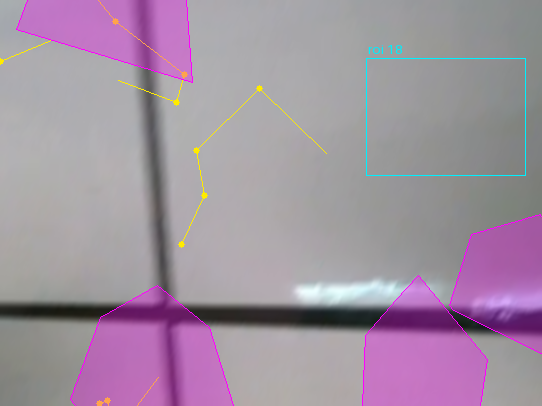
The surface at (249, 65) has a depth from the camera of 14.9 centimeters.
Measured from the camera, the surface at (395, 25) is 13.1 centimeters away.
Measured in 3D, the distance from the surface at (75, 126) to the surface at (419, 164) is 8.6 centimeters.
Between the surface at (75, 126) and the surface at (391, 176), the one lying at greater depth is the surface at (75, 126).
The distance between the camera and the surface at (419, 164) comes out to 12.9 centimeters.
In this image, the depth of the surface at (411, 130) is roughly 13.0 centimeters.
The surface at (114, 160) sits 17.3 centimeters from the camera.
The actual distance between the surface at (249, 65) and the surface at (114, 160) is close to 4.1 centimeters.
